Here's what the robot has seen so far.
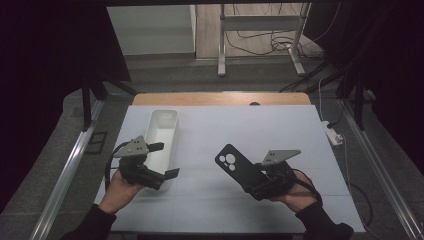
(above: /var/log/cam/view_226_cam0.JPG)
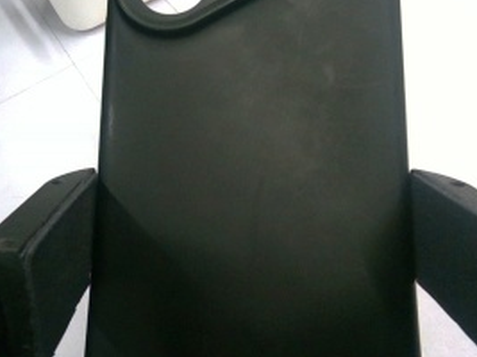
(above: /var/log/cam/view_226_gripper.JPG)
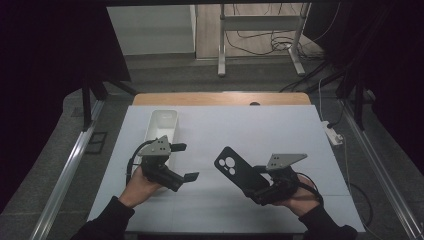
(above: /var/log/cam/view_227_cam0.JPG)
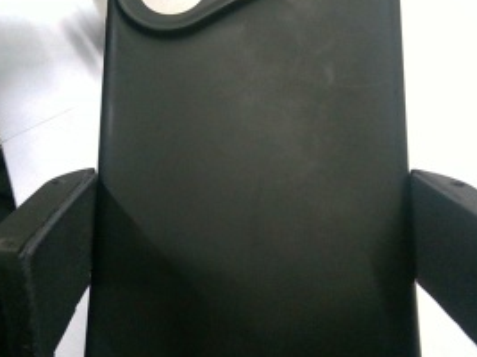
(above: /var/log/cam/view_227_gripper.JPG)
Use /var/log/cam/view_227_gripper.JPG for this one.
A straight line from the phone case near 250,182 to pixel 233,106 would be 1.7 cm long.
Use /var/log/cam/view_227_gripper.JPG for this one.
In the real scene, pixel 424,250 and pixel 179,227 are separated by 5.1 cm, point to point.
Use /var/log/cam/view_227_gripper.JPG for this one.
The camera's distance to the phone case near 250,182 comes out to 8.1 cm.
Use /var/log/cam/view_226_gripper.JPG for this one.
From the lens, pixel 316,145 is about 8.3 cm away.
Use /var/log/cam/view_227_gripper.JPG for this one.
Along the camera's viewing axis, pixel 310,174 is 8.2 cm out.
